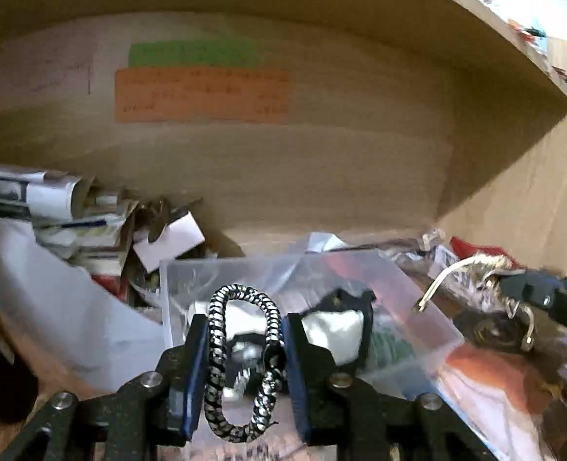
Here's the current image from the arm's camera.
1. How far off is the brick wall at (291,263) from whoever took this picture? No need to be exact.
I don't see the brick wall anywhere in the frame.
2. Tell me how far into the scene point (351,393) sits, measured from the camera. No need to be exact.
From the viewpoint of this photo, point (351,393) is 7 cm away.
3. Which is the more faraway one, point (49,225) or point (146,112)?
Comparing point (146,112) and point (49,225), the more distant object is point (146,112).
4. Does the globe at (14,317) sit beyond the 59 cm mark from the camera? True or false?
I can't see the globe here.
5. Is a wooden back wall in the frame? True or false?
True.
